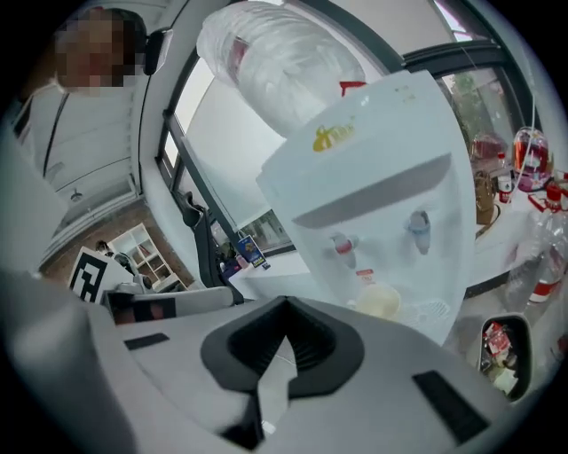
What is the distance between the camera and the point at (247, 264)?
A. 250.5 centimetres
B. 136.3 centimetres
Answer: B
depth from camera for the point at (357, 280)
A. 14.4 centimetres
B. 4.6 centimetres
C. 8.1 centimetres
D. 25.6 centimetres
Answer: D
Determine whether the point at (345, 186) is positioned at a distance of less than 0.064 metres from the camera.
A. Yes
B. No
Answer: B
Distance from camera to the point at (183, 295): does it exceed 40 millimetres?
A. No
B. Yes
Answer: B
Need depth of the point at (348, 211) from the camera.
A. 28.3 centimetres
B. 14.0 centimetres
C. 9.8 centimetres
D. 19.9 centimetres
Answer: D
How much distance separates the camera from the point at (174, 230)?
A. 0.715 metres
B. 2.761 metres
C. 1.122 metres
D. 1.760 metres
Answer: D
